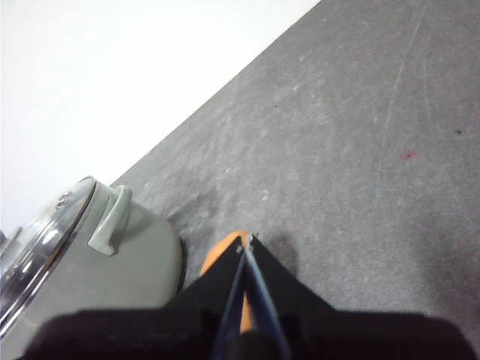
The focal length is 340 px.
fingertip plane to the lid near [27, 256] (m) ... 0.161
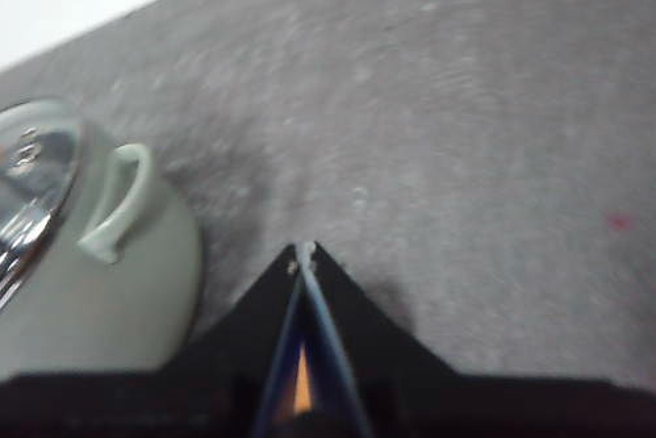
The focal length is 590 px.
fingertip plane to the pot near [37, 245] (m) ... 0.151
